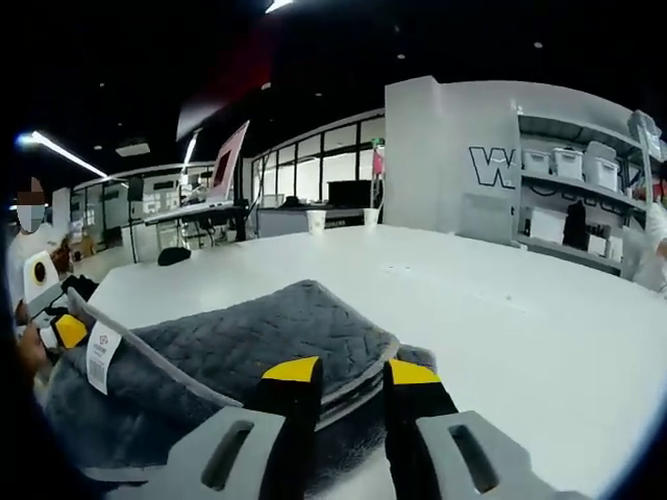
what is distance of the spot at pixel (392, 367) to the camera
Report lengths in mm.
96 mm.
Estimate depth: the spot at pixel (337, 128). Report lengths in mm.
3936 mm.
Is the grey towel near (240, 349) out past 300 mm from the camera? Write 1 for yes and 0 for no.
0
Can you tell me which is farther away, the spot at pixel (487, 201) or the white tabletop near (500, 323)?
The spot at pixel (487, 201).
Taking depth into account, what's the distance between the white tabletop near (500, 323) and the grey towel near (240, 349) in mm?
281 mm.
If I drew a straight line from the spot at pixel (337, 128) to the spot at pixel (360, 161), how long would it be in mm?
1031 mm.
